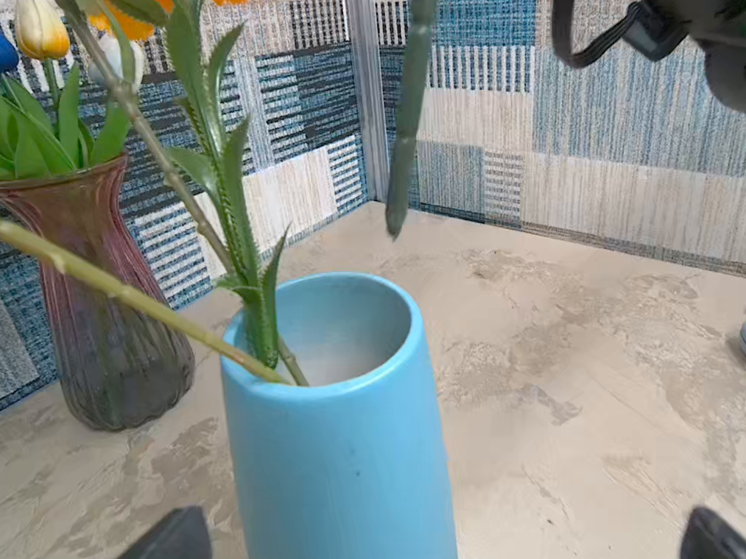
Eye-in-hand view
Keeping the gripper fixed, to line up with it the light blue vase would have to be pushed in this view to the right.
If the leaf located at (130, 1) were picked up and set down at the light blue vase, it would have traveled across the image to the right.
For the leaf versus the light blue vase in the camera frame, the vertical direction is up.
